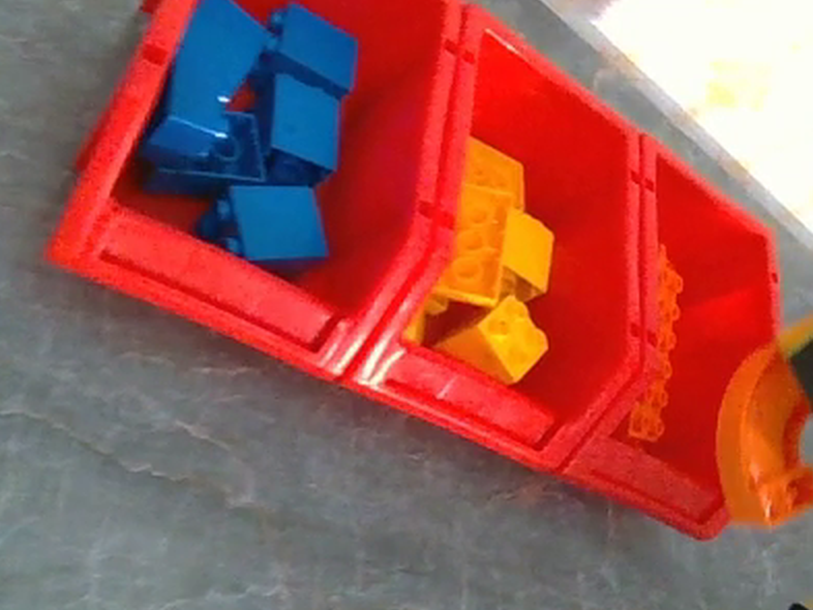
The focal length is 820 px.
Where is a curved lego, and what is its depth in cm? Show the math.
Location: (772, 486)
Edges: (753, 353), (774, 523)
Size in pixels = √((774 - 753)² + (523 - 353)²) = 171 px
Real size ≈ 6.7 cm
Depth = focal length × real size / size in pixels = 820 × 6.7 / 171 = 32.1 cm
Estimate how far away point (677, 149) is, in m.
0.609
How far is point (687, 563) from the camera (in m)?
0.464
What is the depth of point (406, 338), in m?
0.331
